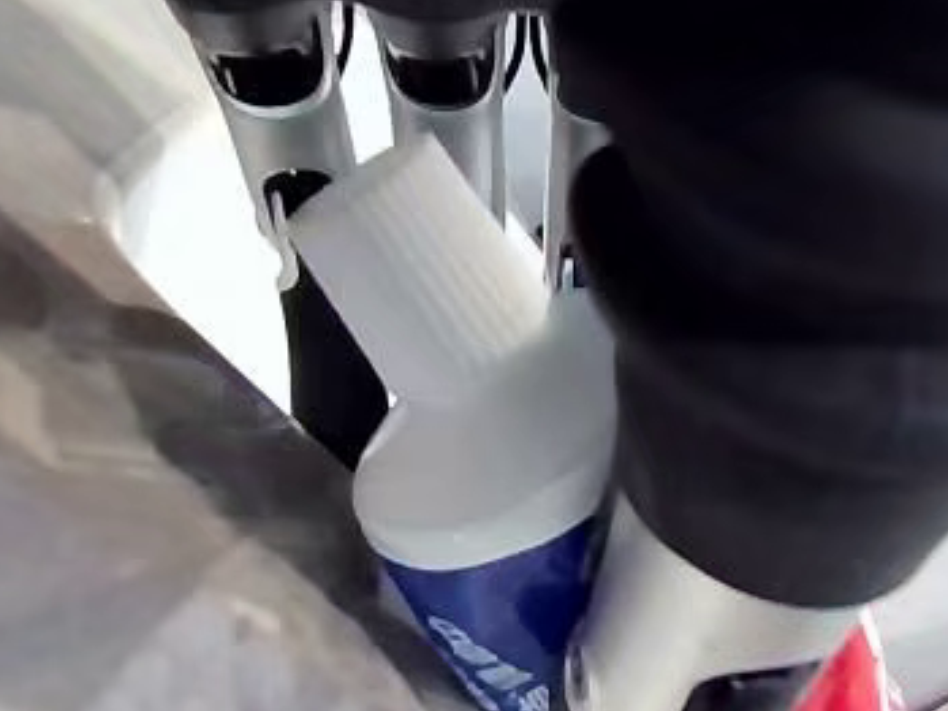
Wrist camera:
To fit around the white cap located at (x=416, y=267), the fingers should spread 0.026 meters.
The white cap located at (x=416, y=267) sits 0.088 meters from the camera.
